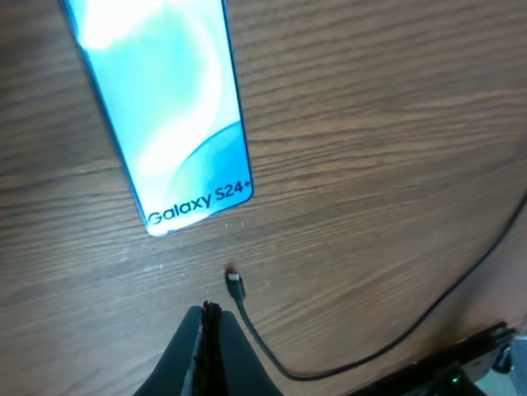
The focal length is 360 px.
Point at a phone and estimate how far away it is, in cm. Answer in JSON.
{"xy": [155, 47], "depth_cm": 17.5}
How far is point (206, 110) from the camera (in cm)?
19.9
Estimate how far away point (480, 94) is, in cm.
29.1
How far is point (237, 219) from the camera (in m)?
0.254
